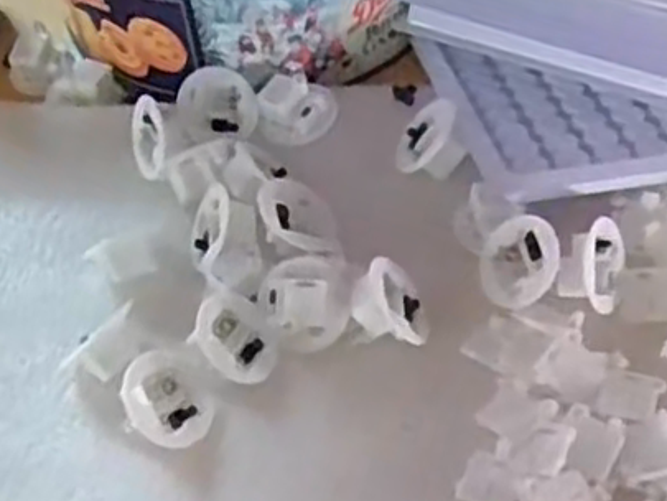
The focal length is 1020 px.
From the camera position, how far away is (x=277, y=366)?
34.9 cm

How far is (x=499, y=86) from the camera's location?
16.04 inches

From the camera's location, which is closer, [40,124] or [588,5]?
[588,5]

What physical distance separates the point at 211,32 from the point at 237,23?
1.2 centimetres

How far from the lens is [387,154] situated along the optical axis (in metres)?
0.410

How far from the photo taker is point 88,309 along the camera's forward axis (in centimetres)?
37.8

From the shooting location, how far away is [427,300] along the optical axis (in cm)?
35.9

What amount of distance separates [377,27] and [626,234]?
0.472 ft

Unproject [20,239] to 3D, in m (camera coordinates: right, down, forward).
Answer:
(-0.121, -0.004, 0.395)

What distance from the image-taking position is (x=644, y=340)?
0.342 metres

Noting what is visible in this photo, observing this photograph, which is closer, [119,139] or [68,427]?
[68,427]

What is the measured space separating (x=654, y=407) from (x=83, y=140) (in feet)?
0.816

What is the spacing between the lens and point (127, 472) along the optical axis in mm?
334

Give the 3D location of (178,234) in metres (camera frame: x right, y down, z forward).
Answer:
(-0.058, -0.006, 0.385)

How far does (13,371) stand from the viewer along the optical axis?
36.1 cm

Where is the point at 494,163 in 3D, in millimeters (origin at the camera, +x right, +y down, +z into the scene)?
(58, -31, 365)

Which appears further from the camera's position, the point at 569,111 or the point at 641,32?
the point at 569,111

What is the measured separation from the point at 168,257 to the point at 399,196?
0.091 m

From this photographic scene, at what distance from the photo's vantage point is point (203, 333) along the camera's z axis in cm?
34.0

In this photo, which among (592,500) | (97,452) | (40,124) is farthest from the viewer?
(40,124)

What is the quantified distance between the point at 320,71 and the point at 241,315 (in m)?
0.132

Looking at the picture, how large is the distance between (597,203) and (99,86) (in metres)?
0.219

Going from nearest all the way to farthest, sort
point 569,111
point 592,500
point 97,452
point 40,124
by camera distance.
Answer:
point 592,500, point 97,452, point 569,111, point 40,124
